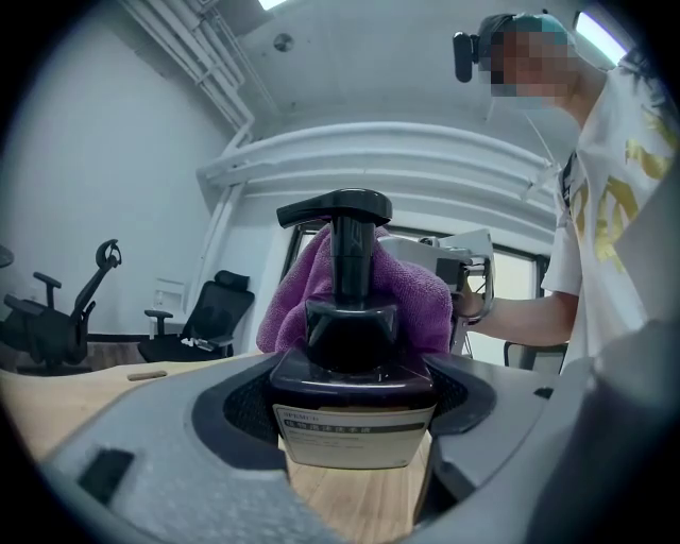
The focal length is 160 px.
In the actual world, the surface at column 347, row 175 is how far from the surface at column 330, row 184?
0.20 metres
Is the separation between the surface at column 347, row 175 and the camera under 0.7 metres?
no
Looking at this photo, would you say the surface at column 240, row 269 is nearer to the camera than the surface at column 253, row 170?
no
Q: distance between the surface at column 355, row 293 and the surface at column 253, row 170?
1.70 metres
